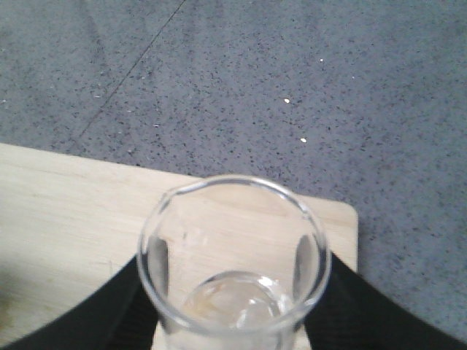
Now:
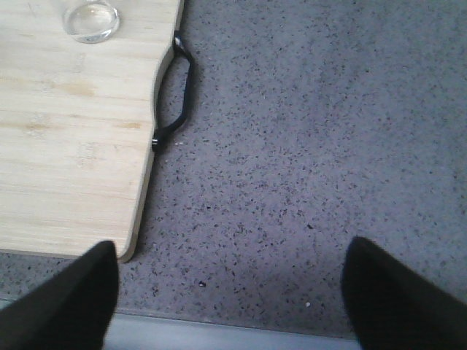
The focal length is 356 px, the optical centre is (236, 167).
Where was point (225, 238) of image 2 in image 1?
out of view
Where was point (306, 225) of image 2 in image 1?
out of view
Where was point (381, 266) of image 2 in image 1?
on the gripper
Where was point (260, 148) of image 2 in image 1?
out of view
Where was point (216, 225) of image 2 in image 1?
out of view
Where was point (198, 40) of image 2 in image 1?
out of view
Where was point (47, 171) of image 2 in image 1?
out of view
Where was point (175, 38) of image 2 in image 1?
out of view
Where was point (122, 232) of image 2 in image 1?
out of view
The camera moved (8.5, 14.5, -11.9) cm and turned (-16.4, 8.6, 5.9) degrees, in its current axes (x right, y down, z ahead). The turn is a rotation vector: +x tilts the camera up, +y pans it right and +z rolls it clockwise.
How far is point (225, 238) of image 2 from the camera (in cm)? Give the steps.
Same point in image 1: out of view, so can't triangulate
Depth by eye ~ 24.2 cm
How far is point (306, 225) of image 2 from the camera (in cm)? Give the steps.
Same point in image 1: out of view, so can't triangulate
Depth by eye ~ 24.8 cm
